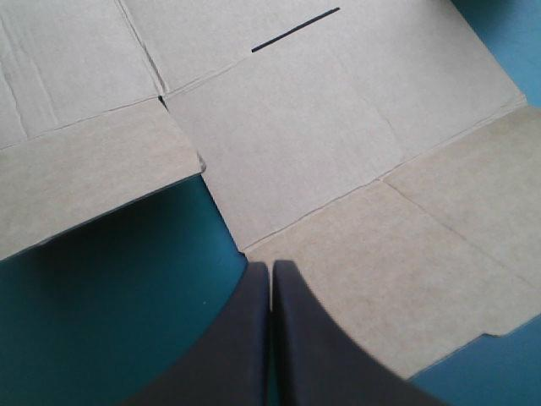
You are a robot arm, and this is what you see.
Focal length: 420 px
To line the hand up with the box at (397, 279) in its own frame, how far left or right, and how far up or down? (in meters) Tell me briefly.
It's 0.063 m to the right and 0.046 m down.

